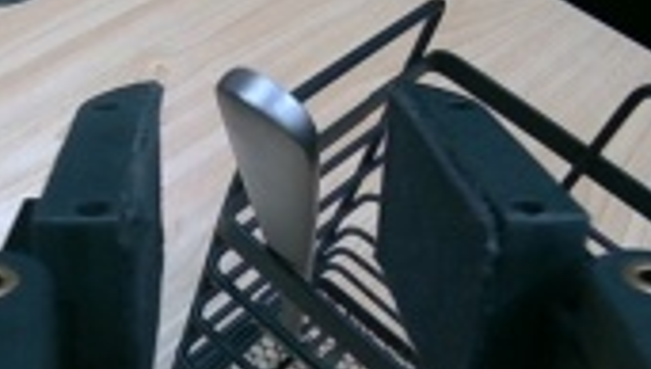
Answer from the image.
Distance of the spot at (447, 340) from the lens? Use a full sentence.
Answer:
The z-distance from the camera to the spot at (447, 340) is 9.3 cm.
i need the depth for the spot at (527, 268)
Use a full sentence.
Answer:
The distance from the camera to the spot at (527, 268) is 8.3 cm.
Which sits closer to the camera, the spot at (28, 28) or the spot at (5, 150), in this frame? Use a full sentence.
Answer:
Depth-wise, of the spot at (28, 28) and the spot at (5, 150), the nearer is the spot at (5, 150).
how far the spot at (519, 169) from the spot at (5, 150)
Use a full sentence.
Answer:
The estimated distance from the spot at (5, 150) to the spot at (519, 169) is 26.0 cm.
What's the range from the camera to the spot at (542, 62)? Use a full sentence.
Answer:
From where the picture was taken, the spot at (542, 62) is about 44.6 cm away.
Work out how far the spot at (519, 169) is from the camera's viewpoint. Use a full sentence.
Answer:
The spot at (519, 169) sits 9.1 cm from the camera.
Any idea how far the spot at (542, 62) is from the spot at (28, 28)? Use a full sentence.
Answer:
The straight-line distance between the spot at (542, 62) and the spot at (28, 28) is 26.0 cm.
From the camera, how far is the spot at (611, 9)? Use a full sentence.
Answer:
The z-distance from the camera to the spot at (611, 9) is 112.1 cm.
